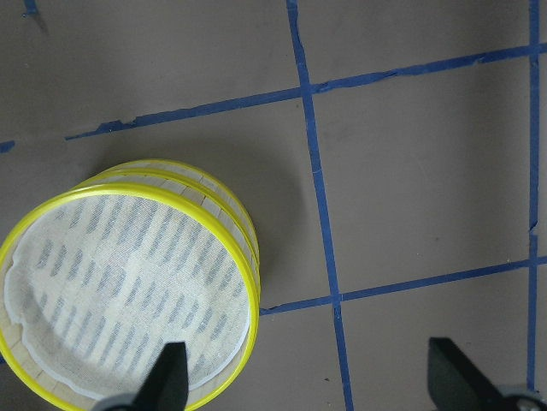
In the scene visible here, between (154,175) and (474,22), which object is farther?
(474,22)

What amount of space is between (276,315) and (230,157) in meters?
0.195

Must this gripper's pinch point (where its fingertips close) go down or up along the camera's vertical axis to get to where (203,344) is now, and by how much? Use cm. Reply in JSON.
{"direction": "down", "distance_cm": 7.4}

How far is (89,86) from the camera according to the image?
393 mm

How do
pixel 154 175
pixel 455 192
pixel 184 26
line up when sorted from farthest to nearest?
pixel 455 192
pixel 184 26
pixel 154 175

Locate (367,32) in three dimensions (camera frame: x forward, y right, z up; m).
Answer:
(0.392, 0.091, 0.170)

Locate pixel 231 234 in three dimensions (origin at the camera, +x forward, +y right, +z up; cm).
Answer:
(33.5, -3.7, -2.4)

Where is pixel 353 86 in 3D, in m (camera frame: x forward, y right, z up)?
(0.405, 0.080, 0.121)

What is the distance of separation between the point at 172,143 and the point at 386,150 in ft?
0.742

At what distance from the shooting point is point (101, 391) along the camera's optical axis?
1.215ft

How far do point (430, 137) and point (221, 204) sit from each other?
0.234m

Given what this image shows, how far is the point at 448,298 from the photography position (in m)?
0.476

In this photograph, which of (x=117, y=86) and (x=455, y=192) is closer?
(x=117, y=86)

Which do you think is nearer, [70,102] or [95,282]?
[95,282]

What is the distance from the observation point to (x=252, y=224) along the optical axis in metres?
0.430

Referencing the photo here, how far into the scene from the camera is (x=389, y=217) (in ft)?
1.461

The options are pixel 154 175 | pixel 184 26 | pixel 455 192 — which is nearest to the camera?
pixel 154 175

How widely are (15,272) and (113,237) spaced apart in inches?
3.18

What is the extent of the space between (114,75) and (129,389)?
0.304 metres

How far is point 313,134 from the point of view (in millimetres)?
416

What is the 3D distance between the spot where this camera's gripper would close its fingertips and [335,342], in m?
0.348

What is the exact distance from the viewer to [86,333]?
1.205 ft

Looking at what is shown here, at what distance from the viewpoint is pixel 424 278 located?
18.43 inches

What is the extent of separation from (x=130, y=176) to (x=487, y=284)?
418 mm

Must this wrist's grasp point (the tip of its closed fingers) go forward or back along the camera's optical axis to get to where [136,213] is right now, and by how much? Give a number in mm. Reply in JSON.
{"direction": "forward", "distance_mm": 181}

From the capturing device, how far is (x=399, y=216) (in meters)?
0.445

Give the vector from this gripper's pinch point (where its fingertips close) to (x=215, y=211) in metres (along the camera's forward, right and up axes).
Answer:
(0.180, -0.063, 0.053)
